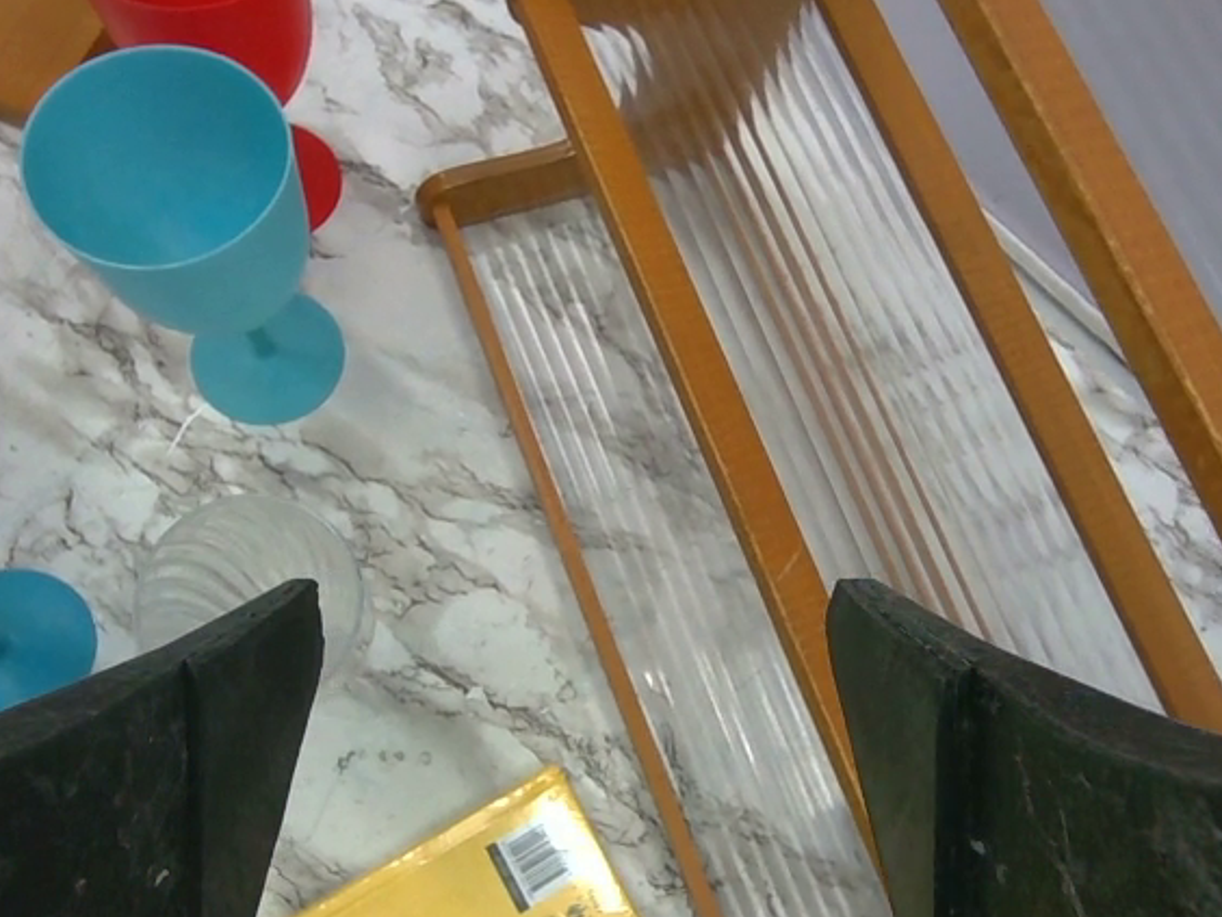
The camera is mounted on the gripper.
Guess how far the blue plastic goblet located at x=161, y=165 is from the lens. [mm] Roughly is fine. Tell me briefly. About 312 mm.
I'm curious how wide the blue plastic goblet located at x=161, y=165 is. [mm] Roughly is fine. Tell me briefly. Somewhere near 77 mm.
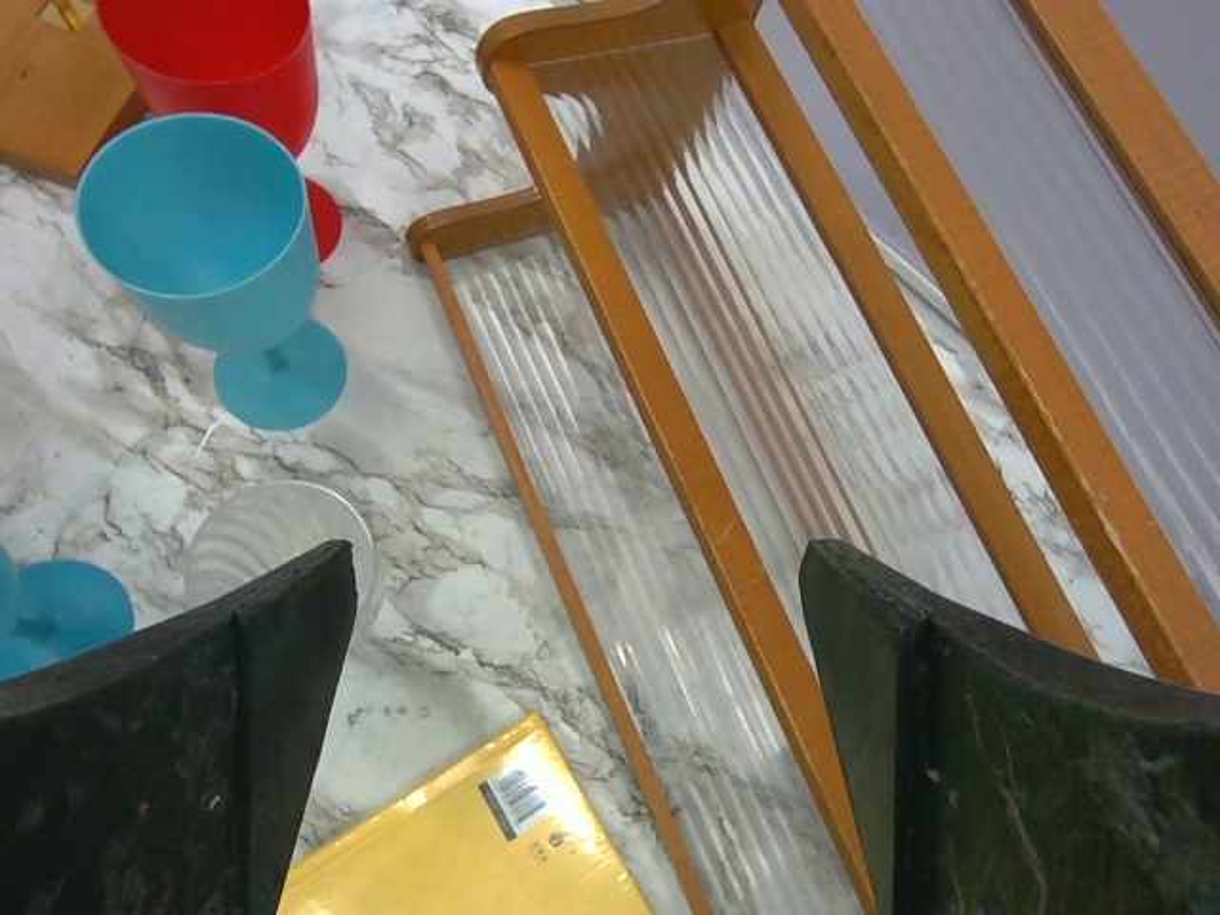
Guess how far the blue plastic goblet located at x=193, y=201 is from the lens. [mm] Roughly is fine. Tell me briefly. About 323 mm.
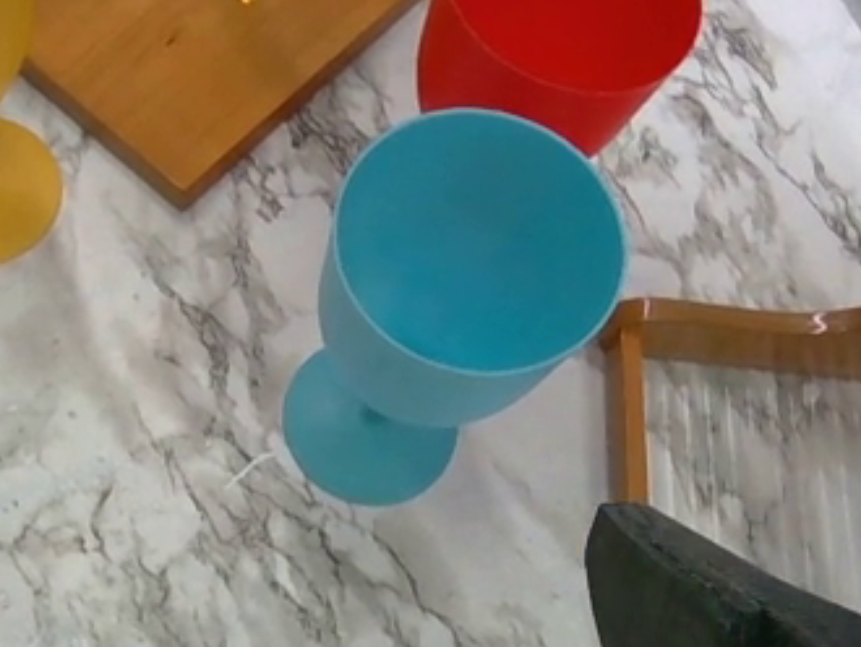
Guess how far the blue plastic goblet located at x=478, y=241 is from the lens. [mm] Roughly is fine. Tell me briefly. About 334 mm.
